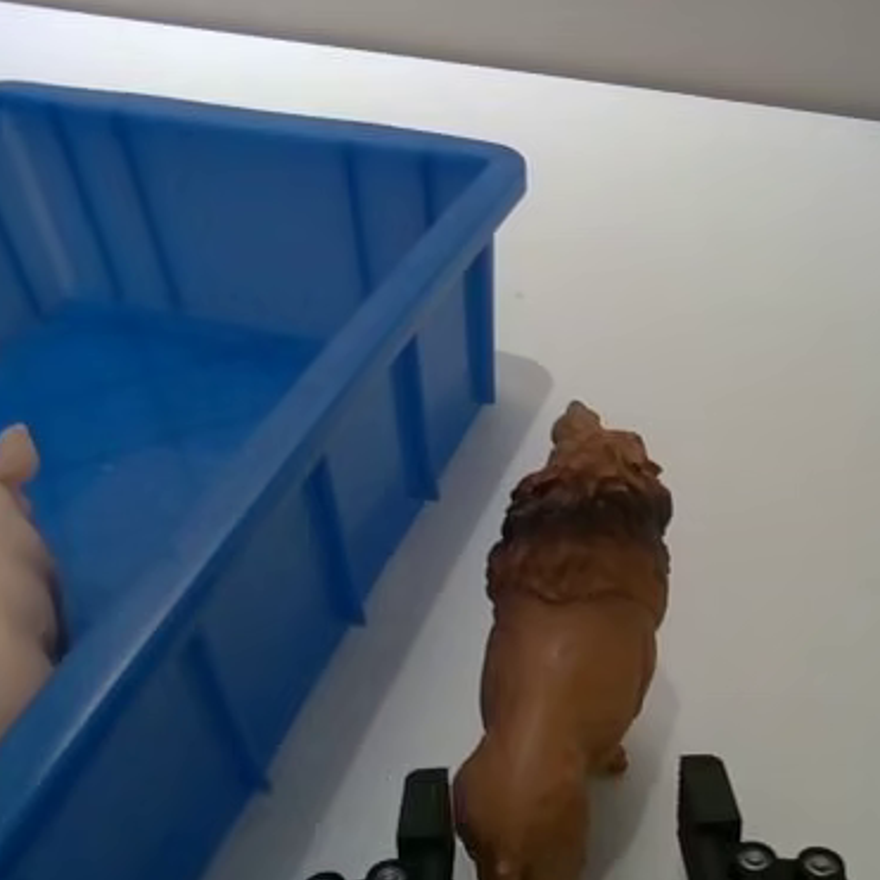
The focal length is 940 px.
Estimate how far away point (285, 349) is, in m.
0.305
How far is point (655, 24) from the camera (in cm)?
46.4
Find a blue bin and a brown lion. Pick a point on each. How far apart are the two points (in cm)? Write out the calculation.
Blue bin: at (224, 307), depth ≈ 30.9 cm
Brown lion: at (577, 575), depth ≈ 16.1 cm
Gap across the image ≈ 14.1 cm
Depth gap = 30.9 - 16.1 = 14.8 cm
Total distance = √(gap across the image² + depth gap²) = √(14.1² + 14.8²) = 20.4 cm
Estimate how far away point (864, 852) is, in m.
0.191
